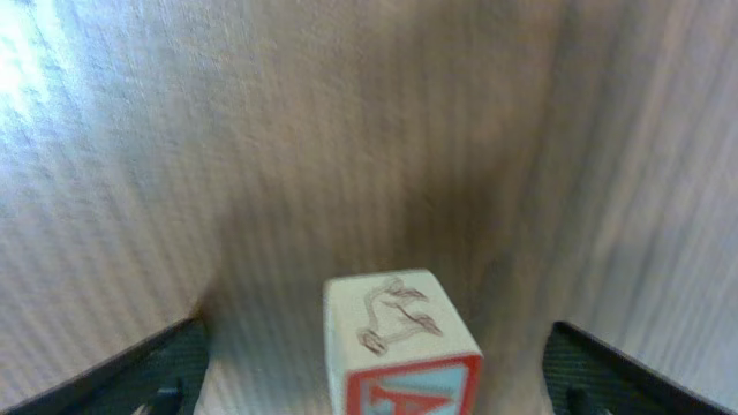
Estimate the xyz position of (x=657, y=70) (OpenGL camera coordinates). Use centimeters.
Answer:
(7.2, 3.5, -9.3)

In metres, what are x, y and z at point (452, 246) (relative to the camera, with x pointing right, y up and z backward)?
(0.022, -0.010, -0.103)

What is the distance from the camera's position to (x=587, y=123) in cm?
9.5

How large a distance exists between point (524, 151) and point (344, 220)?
0.160ft

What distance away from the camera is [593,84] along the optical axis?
3.57 inches

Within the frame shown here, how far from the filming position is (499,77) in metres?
0.085

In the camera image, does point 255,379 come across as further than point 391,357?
Yes

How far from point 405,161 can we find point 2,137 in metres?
0.079

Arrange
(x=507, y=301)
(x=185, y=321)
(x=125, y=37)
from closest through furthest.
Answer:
(x=125, y=37)
(x=185, y=321)
(x=507, y=301)

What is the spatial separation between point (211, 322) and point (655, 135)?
12.9 centimetres

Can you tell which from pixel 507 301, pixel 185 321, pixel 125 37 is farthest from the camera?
pixel 507 301

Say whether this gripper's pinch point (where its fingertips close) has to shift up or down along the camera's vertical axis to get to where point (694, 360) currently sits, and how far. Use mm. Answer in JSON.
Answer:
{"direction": "down", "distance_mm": 31}

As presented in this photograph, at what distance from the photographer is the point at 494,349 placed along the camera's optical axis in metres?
0.125

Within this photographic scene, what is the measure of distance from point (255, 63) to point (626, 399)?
0.092 m

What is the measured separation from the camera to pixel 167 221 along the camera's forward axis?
82 mm

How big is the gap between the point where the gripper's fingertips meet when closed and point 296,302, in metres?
0.021

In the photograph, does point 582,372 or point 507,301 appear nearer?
point 582,372

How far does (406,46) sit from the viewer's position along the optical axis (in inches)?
3.05

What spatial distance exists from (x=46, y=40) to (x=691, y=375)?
0.791ft

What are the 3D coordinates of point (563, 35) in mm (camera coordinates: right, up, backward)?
(43, 39, -84)

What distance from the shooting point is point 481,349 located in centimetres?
12.4

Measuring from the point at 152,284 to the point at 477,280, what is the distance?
0.282 ft

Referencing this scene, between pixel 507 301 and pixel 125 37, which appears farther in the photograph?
pixel 507 301

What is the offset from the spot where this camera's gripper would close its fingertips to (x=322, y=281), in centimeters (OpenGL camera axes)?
(-1.2, 1.4, -0.3)

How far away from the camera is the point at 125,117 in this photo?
0.235 feet

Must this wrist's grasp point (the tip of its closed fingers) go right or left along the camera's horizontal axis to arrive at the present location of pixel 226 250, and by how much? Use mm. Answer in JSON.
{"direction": "left", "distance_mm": 33}

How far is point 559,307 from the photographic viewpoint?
12.3cm
